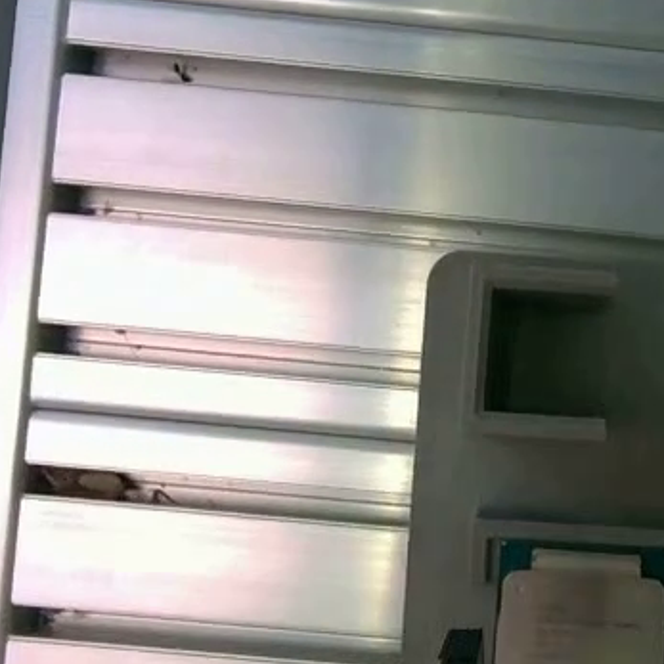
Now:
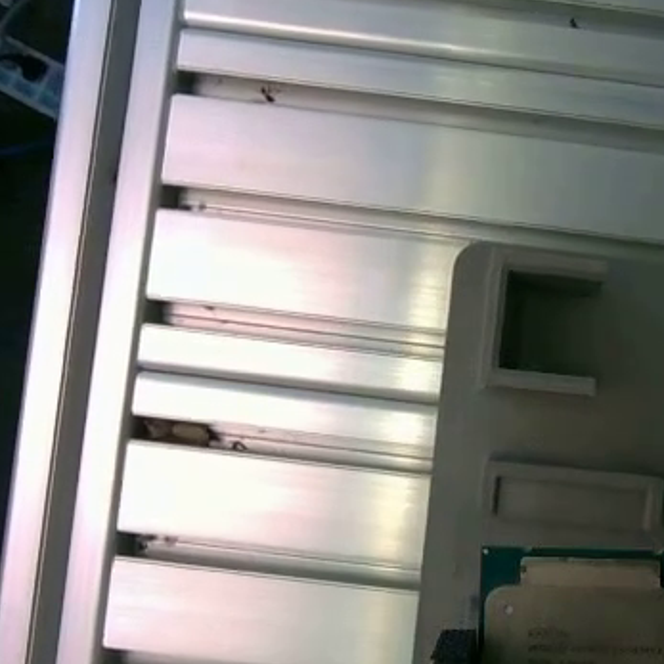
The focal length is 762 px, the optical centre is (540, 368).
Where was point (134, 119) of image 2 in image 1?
[20, 105]
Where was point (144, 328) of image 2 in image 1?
[38, 358]
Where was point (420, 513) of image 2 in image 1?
[391, 572]
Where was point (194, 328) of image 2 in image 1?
[100, 356]
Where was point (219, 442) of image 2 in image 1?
[137, 493]
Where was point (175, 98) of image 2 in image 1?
[66, 79]
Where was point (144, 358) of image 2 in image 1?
[39, 395]
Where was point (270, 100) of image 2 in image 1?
[186, 79]
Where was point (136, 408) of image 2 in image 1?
[31, 456]
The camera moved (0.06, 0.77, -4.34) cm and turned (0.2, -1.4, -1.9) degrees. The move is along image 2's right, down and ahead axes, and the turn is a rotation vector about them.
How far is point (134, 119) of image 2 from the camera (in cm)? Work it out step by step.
Match in image 1: (20, 105)
Lens distortion: too large to triangulate
Depth by eye ~ 25.7 cm
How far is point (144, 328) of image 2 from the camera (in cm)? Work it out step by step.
Match in image 1: (38, 358)
Lens distortion: too large to triangulate
Depth by eye ~ 25.7 cm
